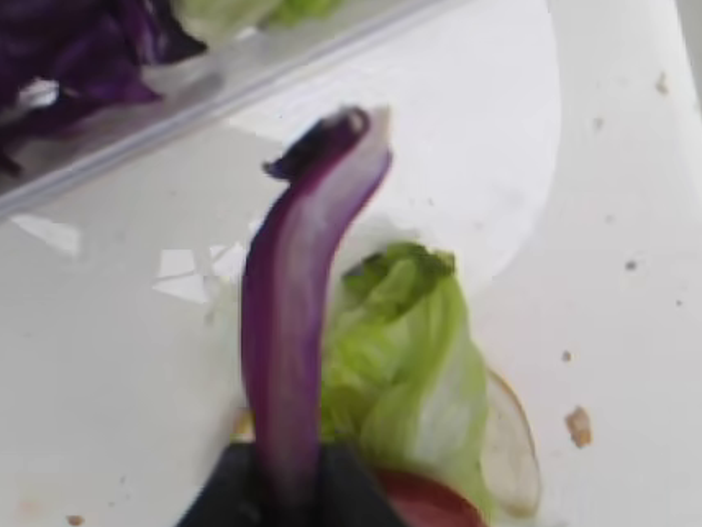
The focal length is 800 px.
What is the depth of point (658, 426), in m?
0.246
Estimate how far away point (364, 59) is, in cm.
19.5
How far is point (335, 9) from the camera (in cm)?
16.6
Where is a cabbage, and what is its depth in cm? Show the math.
Location: (404, 370)
Edge pixels: (399, 243), (406, 470)
Size in the image = sqrt((406 - 399)**2 + (470 - 243)**2) = 227 px
Physical size ~ 5.6 cm
Depth = focal length * physical size / size in the image = 800 * 5.6 / 227 = 19.7 cm
